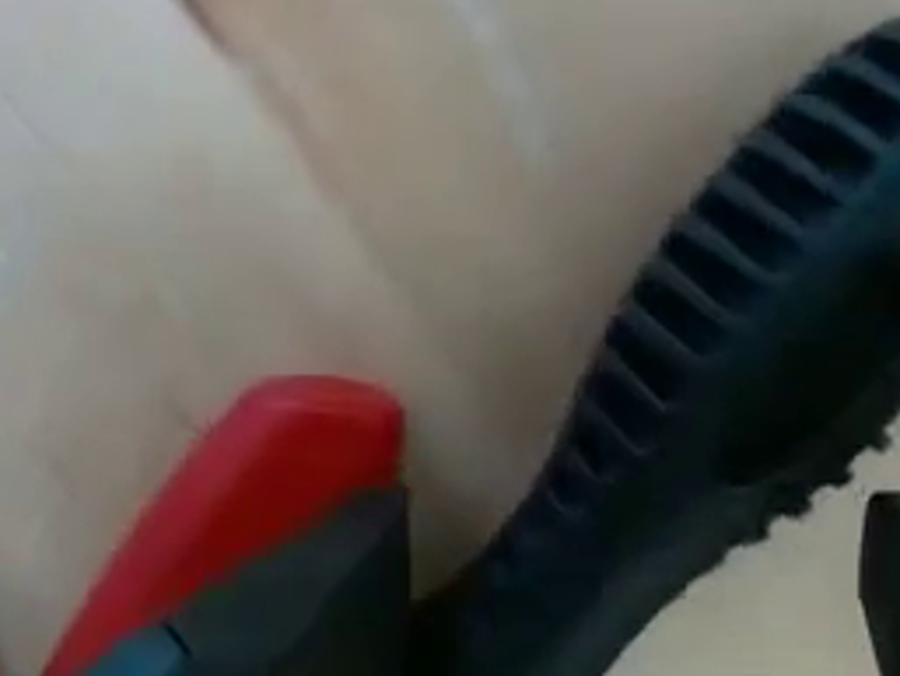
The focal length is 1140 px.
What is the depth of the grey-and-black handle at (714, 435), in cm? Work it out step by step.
True size ≈ 2.1 cm
Endpoints: (604, 343), (801, 507)
Size in pixels = sqrt((801 - 604)^2 + (507 - 343)^2) = 256 px
Depth = focal length * true size / size in pixels = 1140 * 2.1 / 256 = 9.4 cm
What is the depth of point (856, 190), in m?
0.088
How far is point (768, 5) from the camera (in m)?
0.106
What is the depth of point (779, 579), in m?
0.123
